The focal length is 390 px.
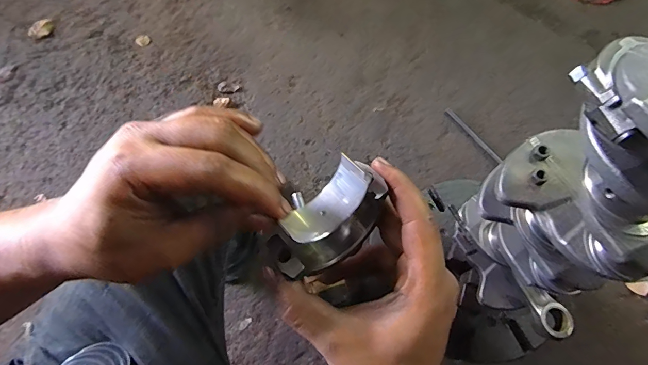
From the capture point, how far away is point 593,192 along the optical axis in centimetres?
32.6

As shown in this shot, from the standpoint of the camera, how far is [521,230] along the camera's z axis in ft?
1.364

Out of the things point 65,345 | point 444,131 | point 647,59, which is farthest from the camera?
point 444,131

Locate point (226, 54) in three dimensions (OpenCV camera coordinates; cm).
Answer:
(-26.7, -35.1, 105.8)

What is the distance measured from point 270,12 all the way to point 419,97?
0.507 meters

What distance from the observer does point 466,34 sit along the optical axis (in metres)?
1.113

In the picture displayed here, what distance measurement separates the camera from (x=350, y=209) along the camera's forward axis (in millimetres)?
231

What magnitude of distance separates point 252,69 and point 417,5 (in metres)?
0.527

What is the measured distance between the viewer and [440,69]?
3.449 ft

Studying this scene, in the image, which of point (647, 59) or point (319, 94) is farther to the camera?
point (319, 94)

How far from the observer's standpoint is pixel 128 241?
19.4cm

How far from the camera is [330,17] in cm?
113.6

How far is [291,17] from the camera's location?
1129 millimetres

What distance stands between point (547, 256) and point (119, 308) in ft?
1.460

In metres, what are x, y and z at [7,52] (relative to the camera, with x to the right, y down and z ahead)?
(-0.835, -0.342, 1.023)

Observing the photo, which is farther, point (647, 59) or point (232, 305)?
point (232, 305)

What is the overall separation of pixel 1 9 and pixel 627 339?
1.759 m

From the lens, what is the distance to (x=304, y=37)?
1.104 metres

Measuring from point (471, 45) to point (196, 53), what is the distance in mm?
778

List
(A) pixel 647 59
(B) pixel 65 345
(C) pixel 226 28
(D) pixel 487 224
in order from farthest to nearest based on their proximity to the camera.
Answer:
(C) pixel 226 28, (D) pixel 487 224, (B) pixel 65 345, (A) pixel 647 59

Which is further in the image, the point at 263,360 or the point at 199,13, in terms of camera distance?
the point at 199,13

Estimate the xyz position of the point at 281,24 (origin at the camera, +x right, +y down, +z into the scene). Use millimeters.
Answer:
(-124, -461, 1118)

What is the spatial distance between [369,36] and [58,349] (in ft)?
3.266
